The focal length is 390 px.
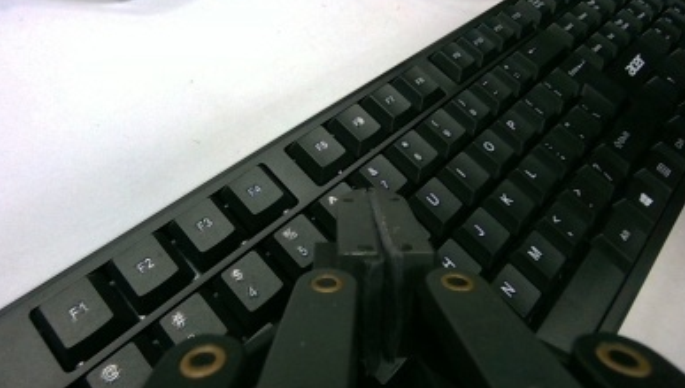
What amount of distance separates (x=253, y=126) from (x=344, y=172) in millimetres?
51

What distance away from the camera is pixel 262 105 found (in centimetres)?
16.9

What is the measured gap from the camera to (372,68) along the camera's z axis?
0.19 meters

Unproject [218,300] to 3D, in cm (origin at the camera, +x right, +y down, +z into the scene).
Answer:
(-3.5, 3.0, 10.6)

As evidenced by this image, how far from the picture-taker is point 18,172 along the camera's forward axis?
0.13 meters

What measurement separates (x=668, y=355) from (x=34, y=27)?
0.29 m

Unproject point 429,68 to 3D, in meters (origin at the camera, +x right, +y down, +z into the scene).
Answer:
(0.039, -0.056, 0.171)

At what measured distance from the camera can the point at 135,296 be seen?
100mm

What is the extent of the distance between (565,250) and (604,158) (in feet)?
0.18

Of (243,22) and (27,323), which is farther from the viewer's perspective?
(243,22)

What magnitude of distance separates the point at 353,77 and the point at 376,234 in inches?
4.89

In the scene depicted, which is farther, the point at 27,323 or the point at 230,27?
the point at 230,27

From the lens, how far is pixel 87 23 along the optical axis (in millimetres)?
173

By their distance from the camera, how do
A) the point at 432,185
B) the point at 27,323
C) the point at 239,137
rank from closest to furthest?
the point at 27,323
the point at 432,185
the point at 239,137

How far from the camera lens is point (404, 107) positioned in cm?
15.2

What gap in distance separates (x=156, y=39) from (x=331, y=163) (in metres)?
0.11

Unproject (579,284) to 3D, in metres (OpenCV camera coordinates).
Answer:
(0.081, 0.031, 0.132)

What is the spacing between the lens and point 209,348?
56 mm

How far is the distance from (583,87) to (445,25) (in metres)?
0.08

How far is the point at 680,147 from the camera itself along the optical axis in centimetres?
17.9

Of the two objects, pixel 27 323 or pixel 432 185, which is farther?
pixel 432 185

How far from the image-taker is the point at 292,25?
0.20 m

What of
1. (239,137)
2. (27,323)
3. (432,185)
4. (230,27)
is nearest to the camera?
(27,323)
